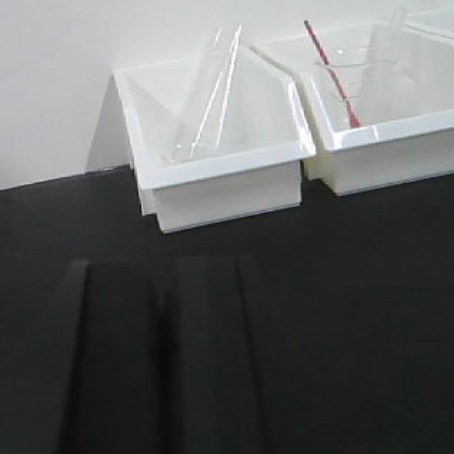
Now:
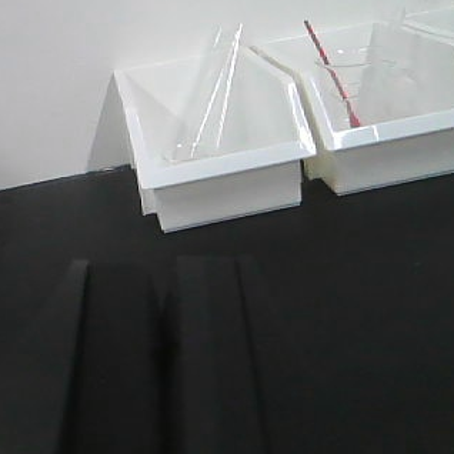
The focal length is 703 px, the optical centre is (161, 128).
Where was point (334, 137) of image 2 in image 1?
[334, 138]
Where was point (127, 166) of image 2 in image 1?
[126, 166]
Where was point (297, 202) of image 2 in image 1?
[297, 202]
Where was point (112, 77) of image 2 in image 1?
[111, 77]
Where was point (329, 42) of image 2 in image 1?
[328, 42]
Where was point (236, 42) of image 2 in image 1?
[235, 41]
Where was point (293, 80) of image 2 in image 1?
[293, 80]
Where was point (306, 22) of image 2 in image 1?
[305, 22]
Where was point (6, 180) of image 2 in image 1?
[5, 180]
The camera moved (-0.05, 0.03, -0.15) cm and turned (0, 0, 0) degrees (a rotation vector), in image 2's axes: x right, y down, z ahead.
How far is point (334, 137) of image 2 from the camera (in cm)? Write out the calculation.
In image 1: (334, 138)
Lens distortion: small
Corrected for the turn = (334, 138) rotated by (0, 0, 0) degrees = (334, 138)
Shift in y = 138 - 137 = 1 px, too small to triangulate
Estimated depth ≈ 59.2 cm
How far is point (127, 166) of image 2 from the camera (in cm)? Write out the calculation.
In image 1: (126, 166)
Lens distortion: small
Corrected for the turn = (126, 166) rotated by (0, 0, 0) degrees = (126, 166)
Shift in x = 126 - 127 = -1 px, too small to triangulate
Estimated depth ≈ 79.4 cm
